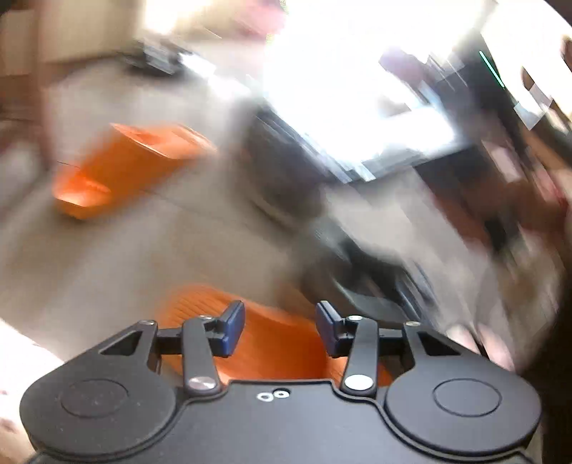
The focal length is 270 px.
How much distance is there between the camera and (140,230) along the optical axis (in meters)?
0.272

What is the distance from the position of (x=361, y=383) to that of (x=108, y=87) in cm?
76.8

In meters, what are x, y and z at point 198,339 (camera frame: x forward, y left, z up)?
(0.082, 0.028, -0.031)

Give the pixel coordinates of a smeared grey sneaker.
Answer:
(371, 282)

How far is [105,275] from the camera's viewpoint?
22.4 centimetres

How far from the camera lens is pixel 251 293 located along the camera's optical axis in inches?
10.61

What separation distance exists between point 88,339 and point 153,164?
0.205m

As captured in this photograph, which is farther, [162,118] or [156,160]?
[162,118]

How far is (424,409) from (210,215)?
12.11 inches

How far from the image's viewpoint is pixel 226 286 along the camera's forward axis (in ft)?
0.874

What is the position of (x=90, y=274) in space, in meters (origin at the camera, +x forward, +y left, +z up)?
(0.218, 0.193, -0.029)

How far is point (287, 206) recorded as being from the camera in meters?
0.343

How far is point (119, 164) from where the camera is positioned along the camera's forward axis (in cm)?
24.9

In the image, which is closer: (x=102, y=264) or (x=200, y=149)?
(x=102, y=264)

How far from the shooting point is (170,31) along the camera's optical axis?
0.756 meters

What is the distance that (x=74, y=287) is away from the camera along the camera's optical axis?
0.664 ft

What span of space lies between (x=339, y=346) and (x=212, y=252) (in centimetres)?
21.7

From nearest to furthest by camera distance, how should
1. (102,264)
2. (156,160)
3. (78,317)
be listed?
(78,317), (102,264), (156,160)
